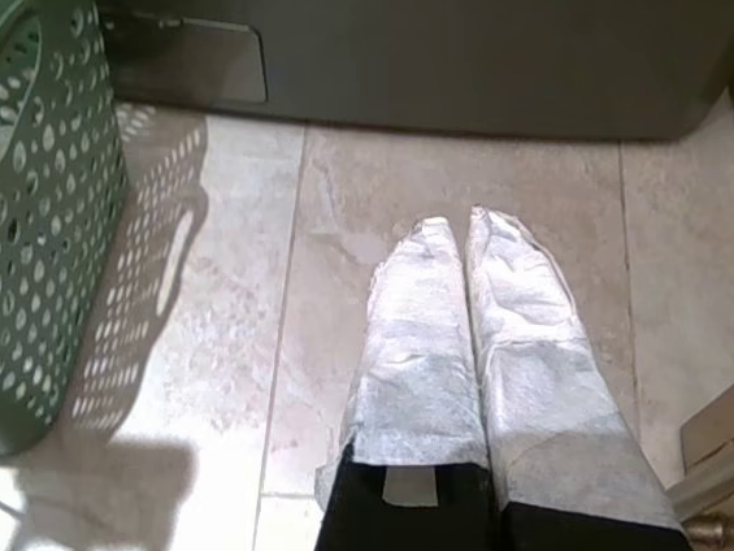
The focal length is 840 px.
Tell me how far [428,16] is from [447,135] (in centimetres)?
18.3

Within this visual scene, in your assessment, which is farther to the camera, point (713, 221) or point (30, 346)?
point (713, 221)

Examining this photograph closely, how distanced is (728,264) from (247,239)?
0.47 meters

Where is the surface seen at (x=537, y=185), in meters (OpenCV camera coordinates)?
(0.172, -0.093, 0.849)

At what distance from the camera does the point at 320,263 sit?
80.4 centimetres

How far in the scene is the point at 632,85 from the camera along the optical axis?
77.3 cm

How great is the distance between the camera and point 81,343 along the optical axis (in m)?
0.74

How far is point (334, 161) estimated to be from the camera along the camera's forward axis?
2.800ft

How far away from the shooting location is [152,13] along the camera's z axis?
73.9cm

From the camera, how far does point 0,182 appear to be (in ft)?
1.68

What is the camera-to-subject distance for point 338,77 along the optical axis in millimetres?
789

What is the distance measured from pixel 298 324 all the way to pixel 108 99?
0.836ft

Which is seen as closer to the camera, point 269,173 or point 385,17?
point 385,17

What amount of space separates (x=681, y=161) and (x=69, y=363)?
2.066 feet

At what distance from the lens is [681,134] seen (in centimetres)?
85.8

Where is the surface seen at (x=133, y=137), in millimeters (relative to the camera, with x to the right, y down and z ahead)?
(-239, -142, 859)

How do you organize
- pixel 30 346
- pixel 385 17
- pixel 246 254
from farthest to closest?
pixel 246 254 > pixel 385 17 > pixel 30 346

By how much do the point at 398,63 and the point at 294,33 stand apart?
0.10 m

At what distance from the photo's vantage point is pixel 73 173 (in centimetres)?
63.6

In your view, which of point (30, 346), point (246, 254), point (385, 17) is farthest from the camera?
point (246, 254)

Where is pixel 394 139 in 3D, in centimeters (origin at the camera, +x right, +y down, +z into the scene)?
(2.7, -14.2, 86.8)

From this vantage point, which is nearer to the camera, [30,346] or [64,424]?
[30,346]

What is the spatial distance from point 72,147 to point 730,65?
0.58 metres
